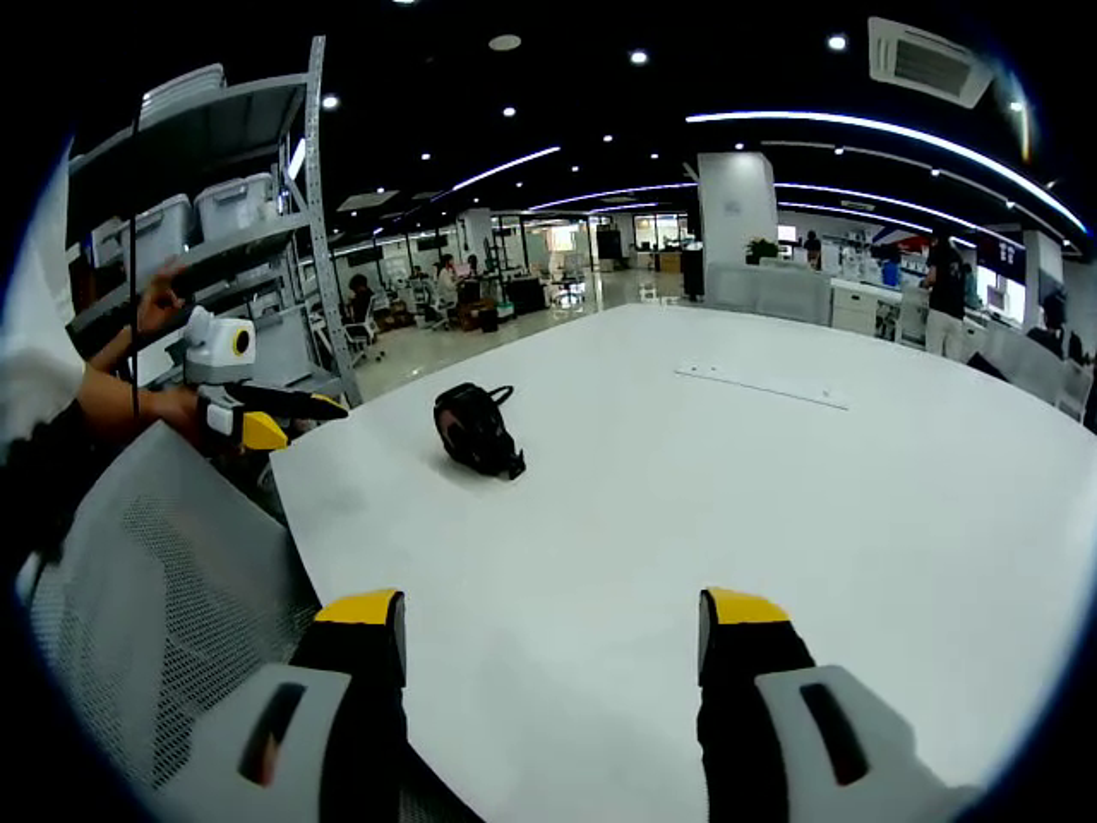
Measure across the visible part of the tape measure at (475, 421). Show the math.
Actual span ≈ 9.3 cm
Endpoints: (469, 383), (485, 473)
Apparent span = √((485 - 469)² + (473 - 383)²) = 91 px
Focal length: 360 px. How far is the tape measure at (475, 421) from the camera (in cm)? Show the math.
Distance = focal length · actual span / apparent span = 360 · 9.3 / 91 = 36.8 cm
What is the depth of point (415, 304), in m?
5.102
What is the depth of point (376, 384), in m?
3.091
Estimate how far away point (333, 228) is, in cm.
444.6
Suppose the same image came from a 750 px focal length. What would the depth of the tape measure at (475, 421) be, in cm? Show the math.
Distance = focal length · actual span / apparent span = 750 · 9.3 / 91 = 76.6 cm
